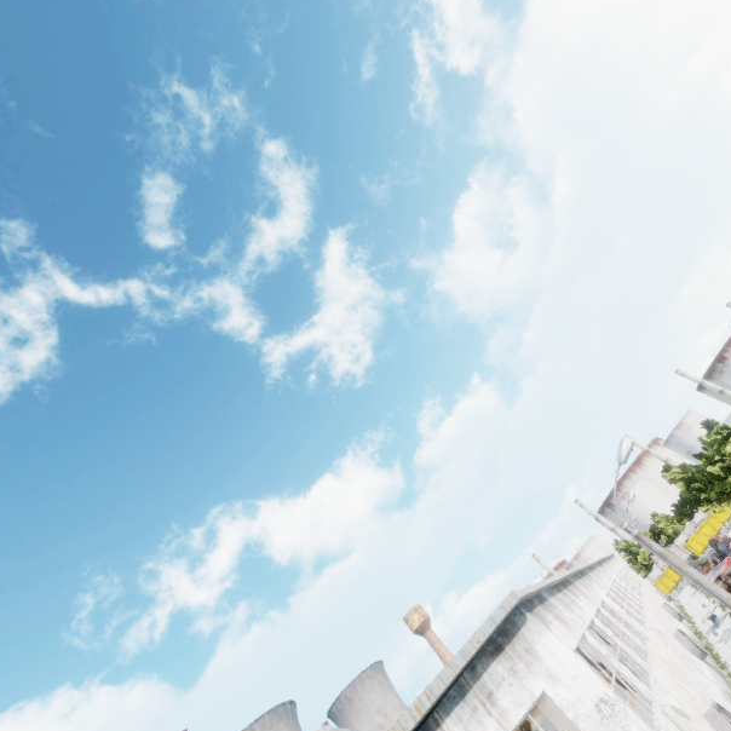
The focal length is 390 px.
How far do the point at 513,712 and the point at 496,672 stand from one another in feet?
3.40

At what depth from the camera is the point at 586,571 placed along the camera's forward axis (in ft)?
100

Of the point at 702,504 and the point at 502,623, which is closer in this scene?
the point at 502,623

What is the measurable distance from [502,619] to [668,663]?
1533 cm

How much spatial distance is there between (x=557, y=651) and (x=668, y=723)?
4612 mm

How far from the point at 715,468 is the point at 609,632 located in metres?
40.0

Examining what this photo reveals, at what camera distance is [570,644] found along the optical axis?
13.4m

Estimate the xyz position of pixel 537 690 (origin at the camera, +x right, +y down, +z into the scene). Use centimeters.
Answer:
(540, 1013, 1233)

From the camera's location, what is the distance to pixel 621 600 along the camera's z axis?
95.8 feet

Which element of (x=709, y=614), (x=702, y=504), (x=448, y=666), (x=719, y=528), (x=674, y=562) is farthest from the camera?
(x=719, y=528)

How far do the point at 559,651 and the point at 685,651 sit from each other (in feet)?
81.2

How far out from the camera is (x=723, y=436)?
3596 centimetres

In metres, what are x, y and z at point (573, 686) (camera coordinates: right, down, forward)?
(6.27, 9.68, 11.92)

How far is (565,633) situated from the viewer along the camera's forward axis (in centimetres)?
1410

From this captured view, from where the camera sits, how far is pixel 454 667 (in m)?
13.2

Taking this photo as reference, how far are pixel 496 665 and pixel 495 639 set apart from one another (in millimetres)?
710

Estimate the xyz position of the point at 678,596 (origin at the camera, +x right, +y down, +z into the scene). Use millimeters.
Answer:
(51772, 37989, 65460)

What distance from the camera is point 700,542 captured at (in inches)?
2907

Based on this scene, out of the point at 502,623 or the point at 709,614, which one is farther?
the point at 709,614

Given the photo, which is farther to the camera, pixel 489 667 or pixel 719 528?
pixel 719 528

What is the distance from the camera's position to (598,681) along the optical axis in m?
12.0

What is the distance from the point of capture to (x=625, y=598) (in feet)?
106

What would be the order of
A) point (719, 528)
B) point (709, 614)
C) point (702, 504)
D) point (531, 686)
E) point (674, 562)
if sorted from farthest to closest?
point (719, 528), point (702, 504), point (709, 614), point (531, 686), point (674, 562)
